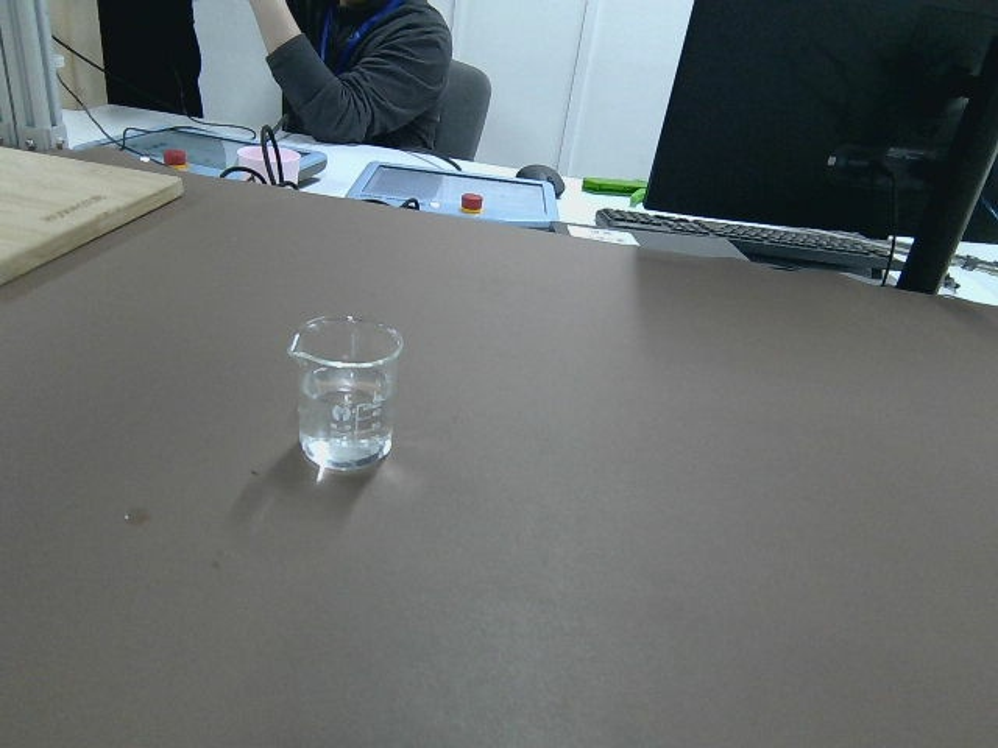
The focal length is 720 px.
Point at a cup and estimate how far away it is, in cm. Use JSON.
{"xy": [334, 385], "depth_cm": 32.1}
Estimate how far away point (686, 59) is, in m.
0.657
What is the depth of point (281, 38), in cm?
128.8
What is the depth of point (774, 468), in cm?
39.8
